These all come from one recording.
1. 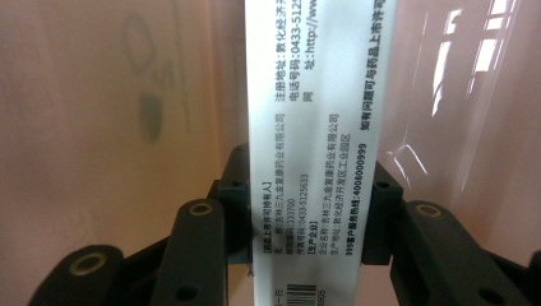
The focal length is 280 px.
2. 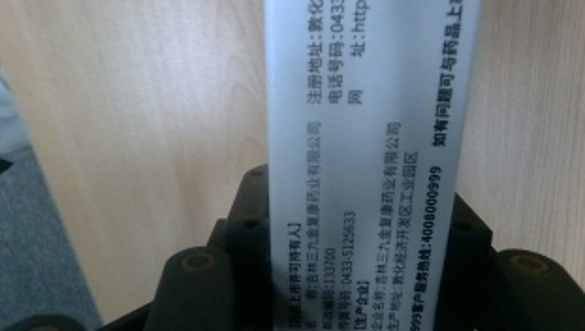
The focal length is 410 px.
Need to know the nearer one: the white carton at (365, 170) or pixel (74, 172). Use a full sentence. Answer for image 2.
Between the white carton at (365, 170) and pixel (74, 172), the one that comes first in depth is the white carton at (365, 170).
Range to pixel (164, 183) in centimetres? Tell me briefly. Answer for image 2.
The camera sees pixel (164, 183) at a depth of 24.3 centimeters.
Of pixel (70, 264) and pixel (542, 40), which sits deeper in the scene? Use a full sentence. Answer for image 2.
Between pixel (70, 264) and pixel (542, 40), the more distant from the lens is pixel (70, 264).
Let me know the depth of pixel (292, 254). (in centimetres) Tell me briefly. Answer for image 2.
The depth of pixel (292, 254) is 7.3 centimeters.
